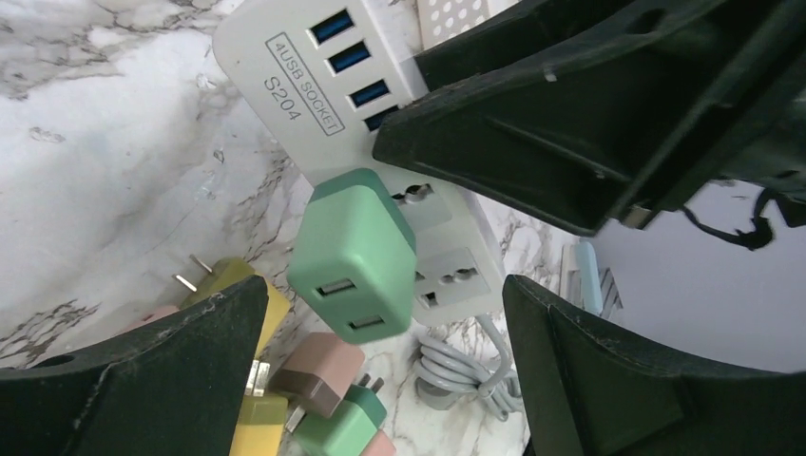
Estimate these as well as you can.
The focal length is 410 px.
Measured from the camera, the blocky green plug is 11.4 centimetres away.
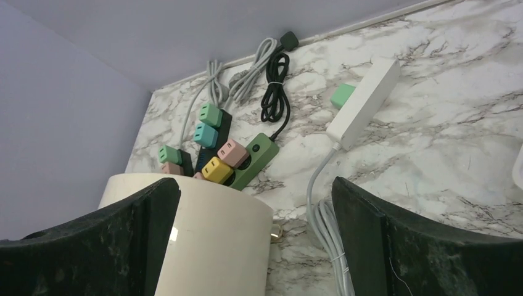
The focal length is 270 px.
Measured from the camera, the pink plug at (232, 152) is 48.2 centimetres away.
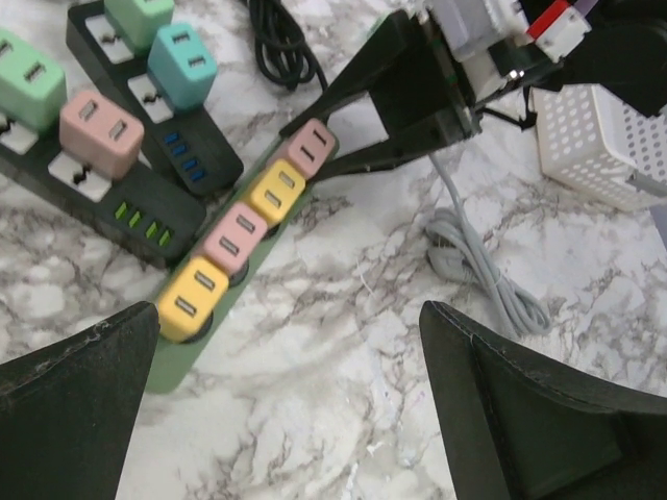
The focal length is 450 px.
Measured from the camera, the yellow plug is 25.2 centimetres away.
